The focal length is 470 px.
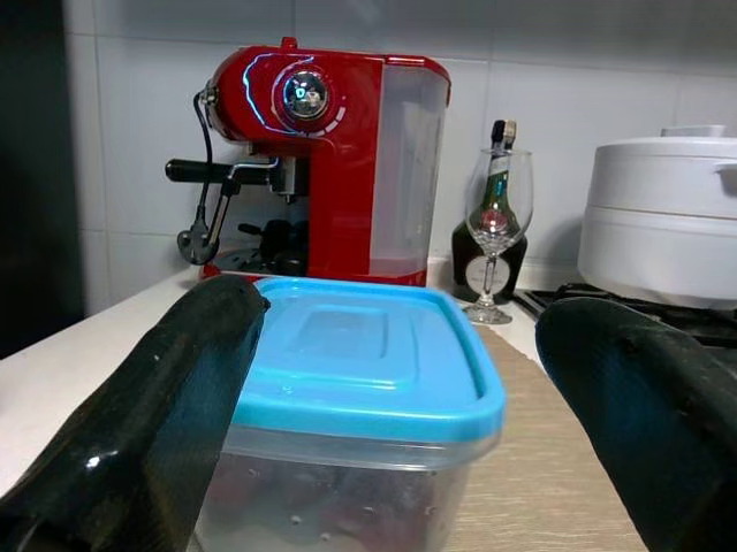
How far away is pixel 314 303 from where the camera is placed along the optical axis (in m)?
0.26

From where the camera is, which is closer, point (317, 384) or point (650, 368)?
point (650, 368)

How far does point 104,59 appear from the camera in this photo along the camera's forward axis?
2.147 ft

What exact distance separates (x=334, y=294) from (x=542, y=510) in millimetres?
156

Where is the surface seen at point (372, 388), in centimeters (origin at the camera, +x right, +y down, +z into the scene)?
(0.2, 3.9, 15.5)

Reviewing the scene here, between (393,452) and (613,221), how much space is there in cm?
47.2

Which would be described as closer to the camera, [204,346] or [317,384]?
[204,346]

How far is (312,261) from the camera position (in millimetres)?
493

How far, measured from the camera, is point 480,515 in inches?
8.22

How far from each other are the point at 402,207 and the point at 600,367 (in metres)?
0.42

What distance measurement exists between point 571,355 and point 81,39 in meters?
0.79

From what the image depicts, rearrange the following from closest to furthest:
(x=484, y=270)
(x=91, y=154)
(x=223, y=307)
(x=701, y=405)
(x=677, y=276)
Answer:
(x=701, y=405), (x=223, y=307), (x=677, y=276), (x=484, y=270), (x=91, y=154)

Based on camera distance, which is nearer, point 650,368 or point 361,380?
point 650,368

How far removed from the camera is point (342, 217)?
483 millimetres

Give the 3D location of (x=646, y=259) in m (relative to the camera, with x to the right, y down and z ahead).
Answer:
(0.290, -0.012, 0.483)

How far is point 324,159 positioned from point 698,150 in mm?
367

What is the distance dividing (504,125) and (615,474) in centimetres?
57.8

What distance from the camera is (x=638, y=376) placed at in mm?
71

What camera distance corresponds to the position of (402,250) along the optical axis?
19.64 inches

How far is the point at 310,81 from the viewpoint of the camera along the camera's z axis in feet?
1.48

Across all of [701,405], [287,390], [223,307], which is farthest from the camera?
[287,390]

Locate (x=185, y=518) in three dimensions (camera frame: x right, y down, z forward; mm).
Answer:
(-27, 37, 70)

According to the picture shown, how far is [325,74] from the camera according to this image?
1.480 feet
